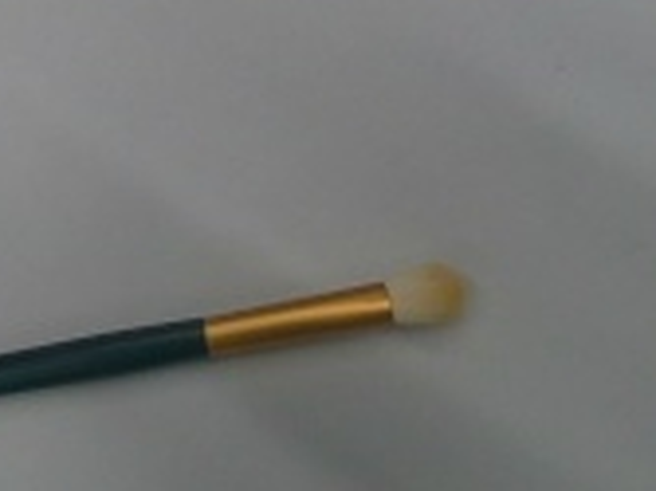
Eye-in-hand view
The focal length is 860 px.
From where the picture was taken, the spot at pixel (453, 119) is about seventeen centimetres away.
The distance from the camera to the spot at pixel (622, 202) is eighteen centimetres.
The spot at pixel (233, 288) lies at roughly seventeen centimetres from the camera.
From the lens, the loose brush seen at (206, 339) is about sixteen centimetres away.
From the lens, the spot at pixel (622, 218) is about seventeen centimetres away.
